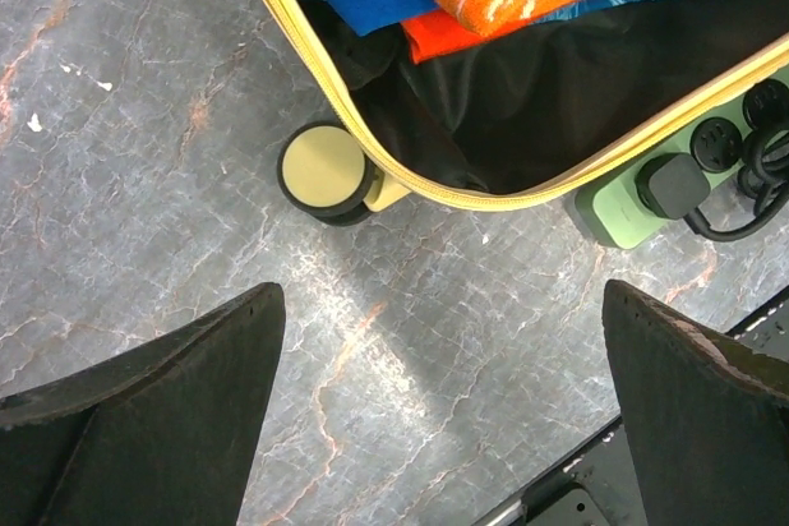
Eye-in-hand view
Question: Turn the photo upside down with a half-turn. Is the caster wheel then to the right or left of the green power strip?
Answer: Right.

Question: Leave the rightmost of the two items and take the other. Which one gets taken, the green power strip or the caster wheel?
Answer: The caster wheel.

